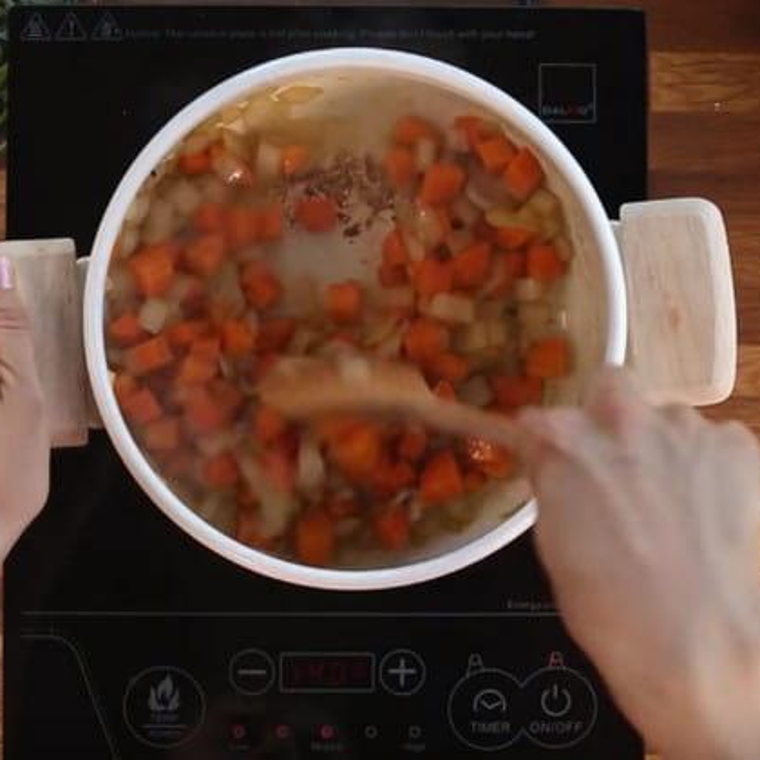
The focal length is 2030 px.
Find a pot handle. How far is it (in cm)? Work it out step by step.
Pixel: (679, 301)
Opposite edges: (666, 201), (692, 404)
Apparent span = sqrt((692 - 666)^2 + (404 - 201)^2) = 205 px
Physical span: about 8.4 cm
Depth = focal length * physical span / apparent span = 2030 * 8.4 / 205 = 83.2 cm
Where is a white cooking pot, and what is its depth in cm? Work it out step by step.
Pixel: (610, 294)
Opposite edges: (40, 315), (730, 277)
Apparent span = sqrt((730 - 40)^2 + (315 - 277)^2) = 691 px
Physical span: about 28.4 cm
Depth = focal length * physical span / apparent span = 2030 * 28.4 / 691 = 83.4 cm
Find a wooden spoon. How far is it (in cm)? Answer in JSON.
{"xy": [455, 417], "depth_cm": 80.9}
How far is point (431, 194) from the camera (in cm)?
87.5
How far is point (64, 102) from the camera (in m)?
0.901
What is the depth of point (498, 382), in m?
0.871
